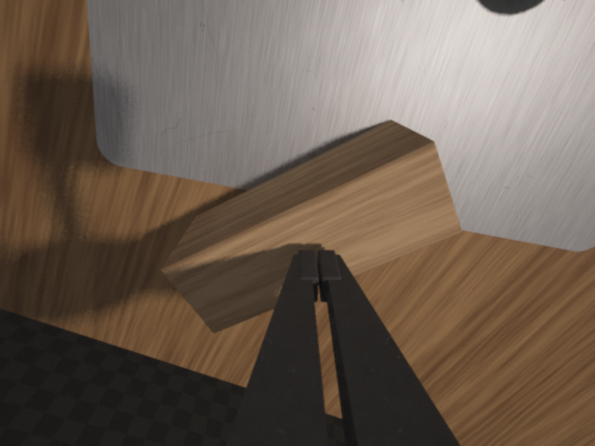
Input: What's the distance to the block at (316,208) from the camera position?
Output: around 0.131 m
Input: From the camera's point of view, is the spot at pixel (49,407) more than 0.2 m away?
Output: yes
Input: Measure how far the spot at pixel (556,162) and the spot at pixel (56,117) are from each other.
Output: around 0.286 m
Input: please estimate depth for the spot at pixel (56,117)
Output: around 0.173 m
